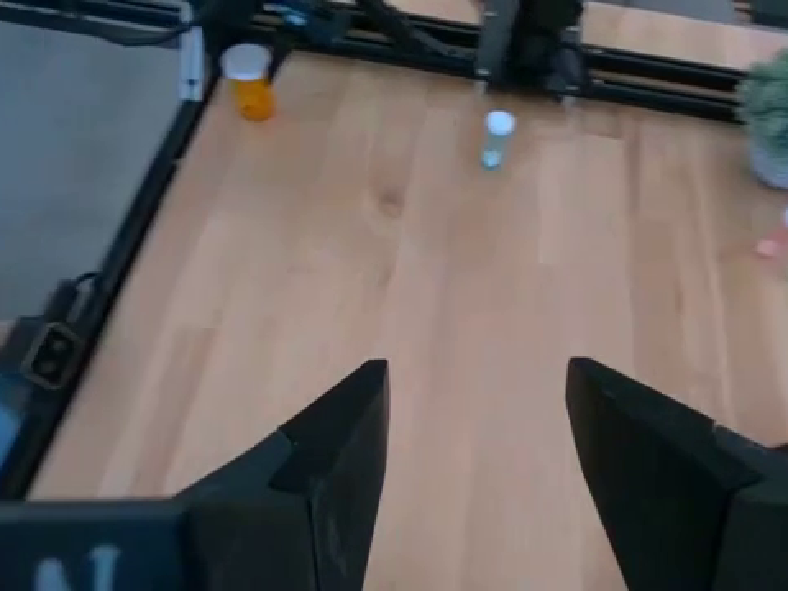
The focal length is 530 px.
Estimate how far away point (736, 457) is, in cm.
6.5
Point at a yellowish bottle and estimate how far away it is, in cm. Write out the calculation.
Pixel: (247, 58)
Edges: (243, 44), (251, 121)
Apparent size = sqrt((251 - 243)^2 + (121 - 44)^2) = 77 px
True size ≈ 7.6 cm
Distance = focal length * true size / apparent size = 530 * 7.6 / 77 = 52.3 cm
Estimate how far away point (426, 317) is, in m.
0.492
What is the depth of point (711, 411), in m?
0.475
